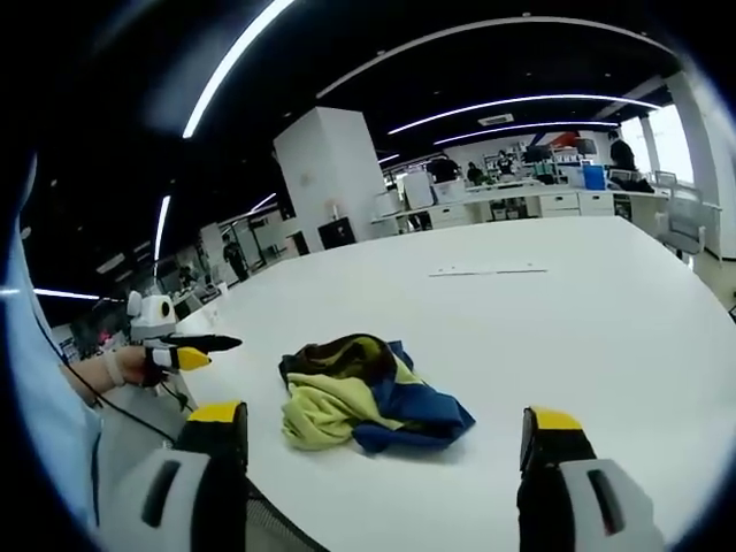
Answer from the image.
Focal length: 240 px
Is the thin pale strip at 490,269 farther from the camera than the garment at 357,396, or is it the other way around?
That would be the thin pale strip.
Is pixel 319,204 farther from the camera than pixel 542,120, or is it the other way around?
That would be pixel 542,120.
Is pixel 388,130 farther from the camera than pixel 444,220, or is it the other way around?
That would be pixel 388,130.
Is pixel 505,452 farther from the camera than pixel 332,258, or is it the other way around?
That would be pixel 332,258.
